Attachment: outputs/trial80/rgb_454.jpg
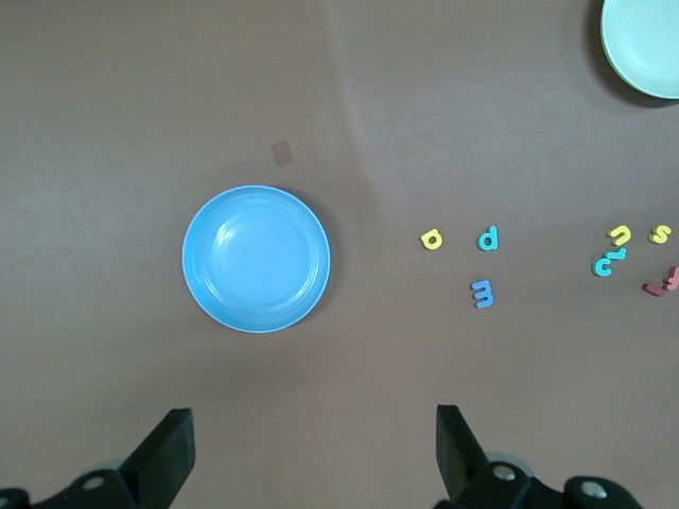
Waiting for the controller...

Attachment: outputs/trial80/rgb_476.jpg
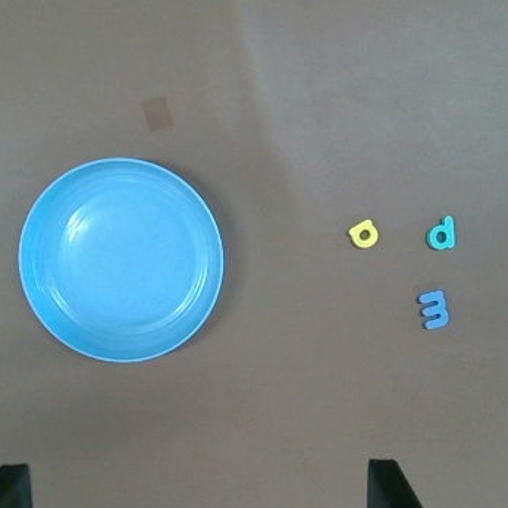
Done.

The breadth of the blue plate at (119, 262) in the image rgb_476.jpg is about 8 inches.
